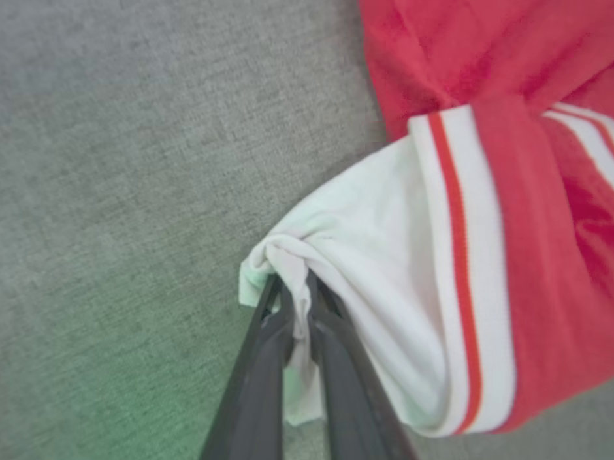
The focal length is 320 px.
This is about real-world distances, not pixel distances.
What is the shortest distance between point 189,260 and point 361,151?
7.0 cm

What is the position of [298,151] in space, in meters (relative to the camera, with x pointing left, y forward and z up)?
(0.003, 0.111, 0.027)

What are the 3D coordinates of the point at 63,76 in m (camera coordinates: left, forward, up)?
(0.084, 0.103, 0.053)

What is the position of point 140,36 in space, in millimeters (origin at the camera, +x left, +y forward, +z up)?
(59, 107, 68)

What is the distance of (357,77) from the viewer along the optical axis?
0.115m

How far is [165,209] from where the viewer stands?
0.105 m

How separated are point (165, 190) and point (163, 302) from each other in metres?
0.037

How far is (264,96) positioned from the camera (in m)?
0.110

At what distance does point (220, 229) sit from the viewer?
10.7 cm

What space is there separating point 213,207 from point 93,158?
4.3 centimetres

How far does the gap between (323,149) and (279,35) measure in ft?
0.146

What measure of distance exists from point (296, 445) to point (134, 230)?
0.092 meters

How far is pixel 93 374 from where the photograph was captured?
0.100 m

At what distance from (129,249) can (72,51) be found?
0.072 m

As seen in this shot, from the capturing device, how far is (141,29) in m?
0.107

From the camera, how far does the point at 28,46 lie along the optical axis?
0.103 meters

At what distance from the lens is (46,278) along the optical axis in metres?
0.099

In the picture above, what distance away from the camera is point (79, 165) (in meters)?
0.102
